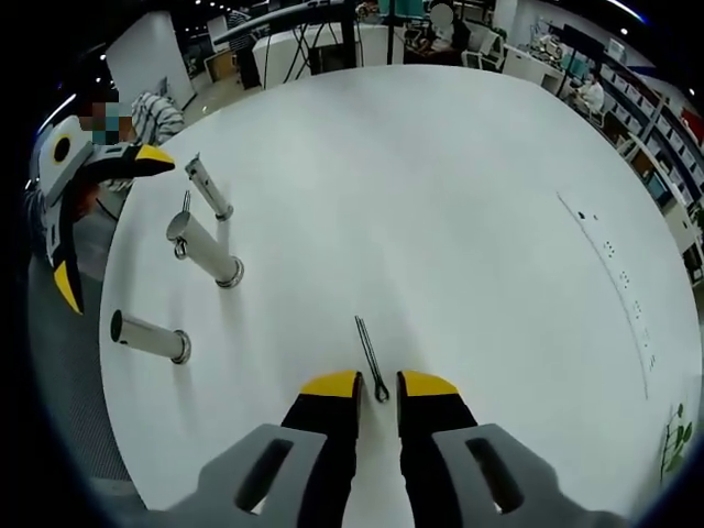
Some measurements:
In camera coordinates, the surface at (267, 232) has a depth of 16.9 centimetres.
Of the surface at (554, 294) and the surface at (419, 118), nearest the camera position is the surface at (554, 294).
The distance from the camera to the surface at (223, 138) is 25.0 centimetres.
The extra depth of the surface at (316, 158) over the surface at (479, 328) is 7.4 centimetres.
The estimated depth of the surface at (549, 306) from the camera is 13.6 centimetres.
